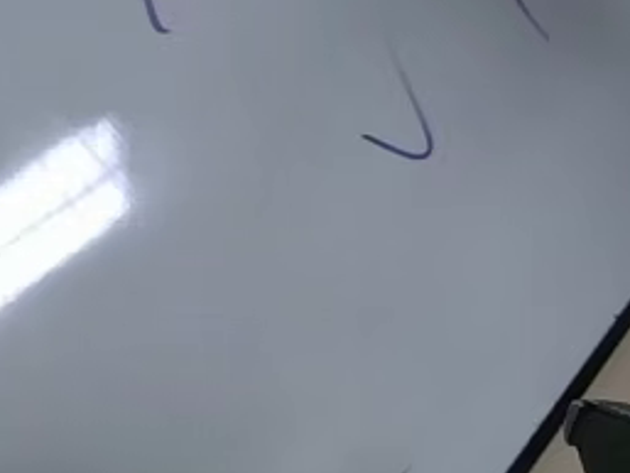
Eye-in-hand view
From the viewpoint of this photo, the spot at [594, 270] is 25 cm away.
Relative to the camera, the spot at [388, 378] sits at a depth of 21 cm.
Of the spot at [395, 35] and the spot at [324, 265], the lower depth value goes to the spot at [324, 265].
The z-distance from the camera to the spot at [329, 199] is 22 cm.
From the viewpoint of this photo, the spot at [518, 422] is 22 cm away.
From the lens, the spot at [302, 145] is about 22 cm away.
